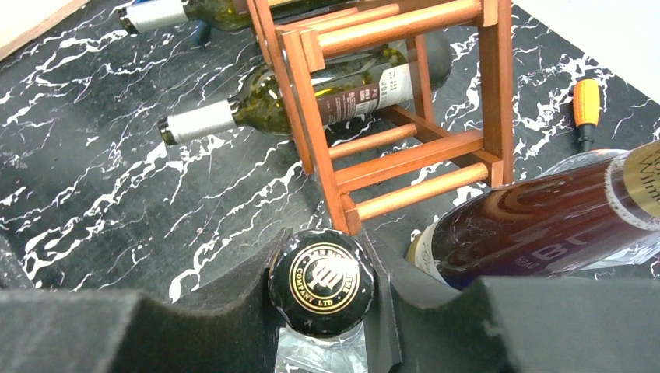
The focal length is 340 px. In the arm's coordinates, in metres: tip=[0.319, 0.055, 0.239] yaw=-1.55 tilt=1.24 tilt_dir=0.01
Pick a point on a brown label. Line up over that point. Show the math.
Brown label: pixel (642, 161)
Spot straight below the gripper: (319, 282)
Error right in the image ≈ 0.107 m
Error up in the image ≈ 0.014 m
Image right, in the arm's axes = (cos(yaw), sin(yaw)) = (cos(-1.55), sin(-1.55)) = (0.021, -1.000)
Image up, in the arm's axes = (-sin(yaw), cos(yaw)) = (1.000, 0.021)
Move = error right × image right + error up × image up = 0.107 × (0.021, -1.000) + 0.014 × (1.000, 0.021) = (0.016, -0.107) m
Goal = tip + move = (0.319, 0.055) + (0.016, -0.107) = (0.335, -0.052) m
Distance to move = √(0.016² + (-0.107)²) = 0.108 m
Lined up to begin with (within 0.02 m)? 0.108 ≥ 0.02, so no
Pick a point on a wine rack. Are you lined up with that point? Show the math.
Wine rack: pixel (363, 26)
Spot straight below the gripper: (319, 282)
Error right in the image ≈ 0.019 m
Error up in the image ≈ 0.109 m
Image right, in the arm's axes = (cos(yaw), sin(yaw)) = (cos(-1.55), sin(-1.55)) = (0.021, -1.000)
Image up, in the arm's axes = (-sin(yaw), cos(yaw)) = (1.000, 0.021)
Move = error right × image right + error up × image up = 0.019 × (0.021, -1.000) + 0.109 × (1.000, 0.021) = (0.109, -0.017) m
Goal = tip + move = (0.319, 0.055) + (0.109, -0.017) = (0.428, 0.038) m
Distance to move = √(0.109² + (-0.017)²) = 0.110 m
Lined up (within 0.02 m)? 0.110 ≥ 0.02, so no
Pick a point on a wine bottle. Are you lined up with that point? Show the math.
Wine bottle: pixel (145, 15)
Spot straight below the gripper: (319, 282)
Error right in the image ≈ -0.190 m
Error up in the image ≈ 0.269 m
Image right, in the arm's axes = (cos(yaw), sin(yaw)) = (cos(-1.55), sin(-1.55)) = (0.021, -1.000)
Image up, in the arm's axes = (-sin(yaw), cos(yaw)) = (1.000, 0.021)
Move = error right × image right + error up × image up = -0.190 × (0.021, -1.000) + 0.269 × (1.000, 0.021) = (0.265, 0.196) m
Goal = tip + move = (0.319, 0.055) + (0.265, 0.196) = (0.584, 0.251) m
Distance to move = √(0.265² + 0.196²) = 0.330 m
Lined up (within 0.02 m)? 0.330 ≥ 0.02, so no
